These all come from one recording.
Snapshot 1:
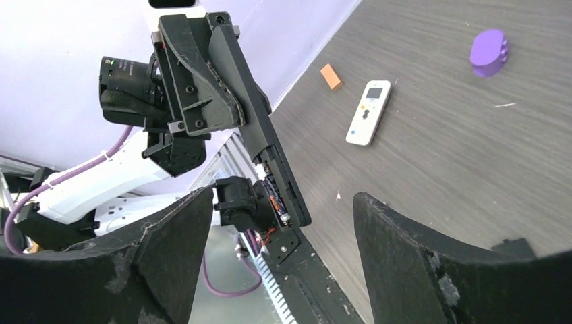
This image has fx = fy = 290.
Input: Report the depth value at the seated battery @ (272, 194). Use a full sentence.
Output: From the lens, the seated battery @ (272, 194) is about 19.7 centimetres away.
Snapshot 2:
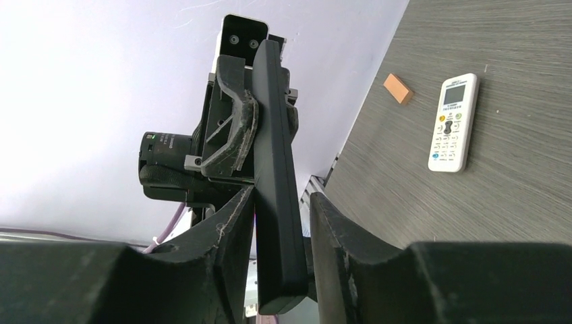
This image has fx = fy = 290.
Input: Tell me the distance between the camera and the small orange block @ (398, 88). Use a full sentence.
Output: In camera coordinates, the small orange block @ (398, 88) has a depth of 51.1 centimetres.
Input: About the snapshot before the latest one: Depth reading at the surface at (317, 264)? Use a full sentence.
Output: The image puts the surface at (317, 264) at a depth of 51.9 centimetres.
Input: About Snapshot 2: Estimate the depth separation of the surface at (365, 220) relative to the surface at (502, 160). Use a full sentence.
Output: Along the optical axis, the surface at (365, 220) lies beyond the surface at (502, 160) by 20.2 centimetres.
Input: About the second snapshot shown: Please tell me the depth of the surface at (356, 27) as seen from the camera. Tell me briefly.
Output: The surface at (356, 27) sits 62.9 centimetres from the camera.
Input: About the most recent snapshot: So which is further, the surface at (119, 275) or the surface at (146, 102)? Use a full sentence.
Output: Between the surface at (119, 275) and the surface at (146, 102), the object deeper in the scene is the surface at (146, 102).
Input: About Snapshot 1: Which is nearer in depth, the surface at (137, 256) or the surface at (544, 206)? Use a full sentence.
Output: Of the surface at (137, 256) and the surface at (544, 206), the one in front from the camera's view is the surface at (137, 256).
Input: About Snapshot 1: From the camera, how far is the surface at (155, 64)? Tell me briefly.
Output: The depth at the surface at (155, 64) is 32.0 centimetres.
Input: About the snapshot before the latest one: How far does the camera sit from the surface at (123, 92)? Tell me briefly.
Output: The surface at (123, 92) sits 30.7 centimetres from the camera.
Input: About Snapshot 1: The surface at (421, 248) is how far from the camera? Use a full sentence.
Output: The distance from the camera to the surface at (421, 248) is 7.5 centimetres.
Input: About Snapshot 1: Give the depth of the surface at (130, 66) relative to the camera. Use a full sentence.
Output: The z-distance from the camera to the surface at (130, 66) is 30.9 centimetres.
